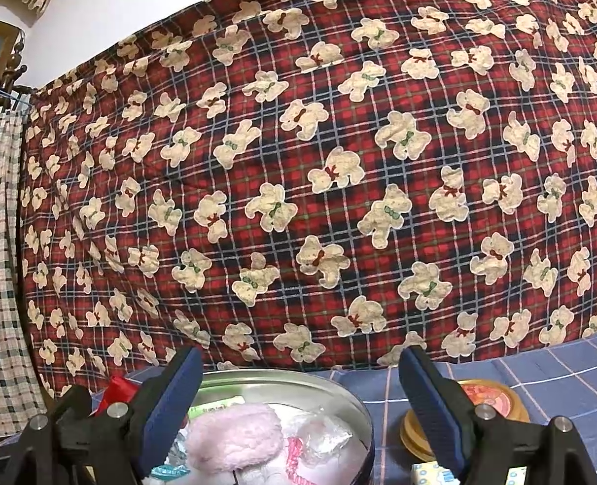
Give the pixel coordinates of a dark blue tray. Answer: not found
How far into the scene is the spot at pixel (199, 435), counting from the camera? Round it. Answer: approximately 17cm
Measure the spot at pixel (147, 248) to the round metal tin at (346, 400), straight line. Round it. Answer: approximately 41cm
